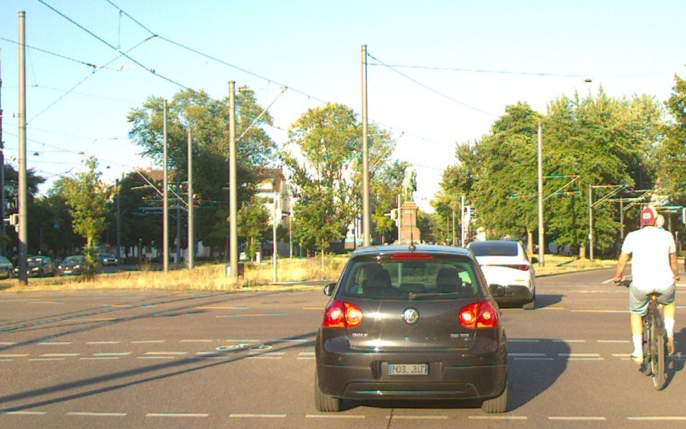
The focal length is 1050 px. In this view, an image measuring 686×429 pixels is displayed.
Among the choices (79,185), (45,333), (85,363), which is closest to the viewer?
(85,363)

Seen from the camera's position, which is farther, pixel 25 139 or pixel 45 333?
pixel 25 139

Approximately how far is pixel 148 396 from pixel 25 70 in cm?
3856

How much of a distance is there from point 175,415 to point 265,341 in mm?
6621

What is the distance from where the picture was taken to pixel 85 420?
357 inches

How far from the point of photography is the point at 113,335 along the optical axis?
18.0 meters

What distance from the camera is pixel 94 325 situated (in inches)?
806

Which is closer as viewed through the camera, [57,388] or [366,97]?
[57,388]

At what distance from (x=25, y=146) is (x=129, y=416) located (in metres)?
39.1

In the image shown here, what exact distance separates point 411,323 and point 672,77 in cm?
5559

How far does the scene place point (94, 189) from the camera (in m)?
52.0

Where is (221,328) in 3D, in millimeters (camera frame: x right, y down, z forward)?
(-2086, 1882, 18566)

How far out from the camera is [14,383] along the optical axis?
1161cm

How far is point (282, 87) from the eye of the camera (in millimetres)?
39345

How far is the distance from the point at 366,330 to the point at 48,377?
15.3 feet

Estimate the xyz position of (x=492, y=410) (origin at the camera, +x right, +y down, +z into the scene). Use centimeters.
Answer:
(131, 164, 914)

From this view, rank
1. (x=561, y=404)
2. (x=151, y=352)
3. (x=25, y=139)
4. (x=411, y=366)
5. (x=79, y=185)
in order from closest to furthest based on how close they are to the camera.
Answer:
(x=411, y=366)
(x=561, y=404)
(x=151, y=352)
(x=25, y=139)
(x=79, y=185)

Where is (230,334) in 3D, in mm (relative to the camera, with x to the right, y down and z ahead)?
(-1813, 1863, 17473)

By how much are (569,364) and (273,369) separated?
11.8 ft

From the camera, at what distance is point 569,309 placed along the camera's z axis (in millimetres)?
21977

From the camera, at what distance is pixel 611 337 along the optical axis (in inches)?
627

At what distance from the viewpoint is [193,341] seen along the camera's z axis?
1612 cm
